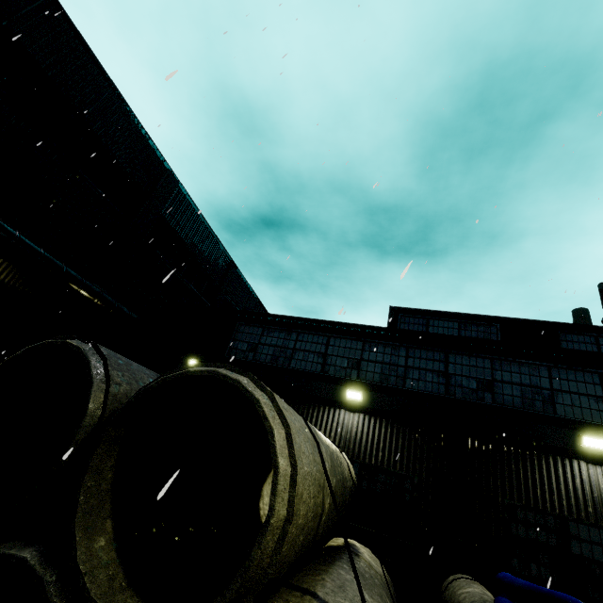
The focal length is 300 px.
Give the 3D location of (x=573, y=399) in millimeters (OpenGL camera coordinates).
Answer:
(7424, -2663, -8234)

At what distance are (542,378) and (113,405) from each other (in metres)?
10.5

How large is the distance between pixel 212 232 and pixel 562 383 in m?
19.4

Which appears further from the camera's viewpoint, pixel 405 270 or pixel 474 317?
pixel 474 317

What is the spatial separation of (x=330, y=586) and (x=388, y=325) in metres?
11.1

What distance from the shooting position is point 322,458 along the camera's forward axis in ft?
11.3

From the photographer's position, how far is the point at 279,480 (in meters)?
2.30

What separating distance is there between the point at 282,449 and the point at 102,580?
171cm

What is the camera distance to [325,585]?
339cm

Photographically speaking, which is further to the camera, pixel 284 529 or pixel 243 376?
pixel 243 376

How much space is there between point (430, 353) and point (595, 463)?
447 centimetres

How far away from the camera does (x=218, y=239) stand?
21125 mm

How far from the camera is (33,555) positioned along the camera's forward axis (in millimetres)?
2477

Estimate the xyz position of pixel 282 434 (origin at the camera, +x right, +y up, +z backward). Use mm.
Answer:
(-163, -1123, -2539)

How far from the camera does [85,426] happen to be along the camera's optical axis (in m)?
2.98

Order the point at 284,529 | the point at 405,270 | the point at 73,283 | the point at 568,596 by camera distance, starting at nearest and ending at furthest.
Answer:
the point at 284,529 → the point at 405,270 → the point at 568,596 → the point at 73,283

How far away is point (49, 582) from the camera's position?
232 cm

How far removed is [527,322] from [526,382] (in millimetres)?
4755

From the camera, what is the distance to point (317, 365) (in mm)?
10500

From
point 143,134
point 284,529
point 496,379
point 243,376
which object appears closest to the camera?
point 284,529

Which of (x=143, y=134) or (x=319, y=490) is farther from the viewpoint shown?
(x=143, y=134)

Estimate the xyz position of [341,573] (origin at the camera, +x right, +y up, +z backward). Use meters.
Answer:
(0.54, -3.63, -4.03)

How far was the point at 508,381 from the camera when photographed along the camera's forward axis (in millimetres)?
8836
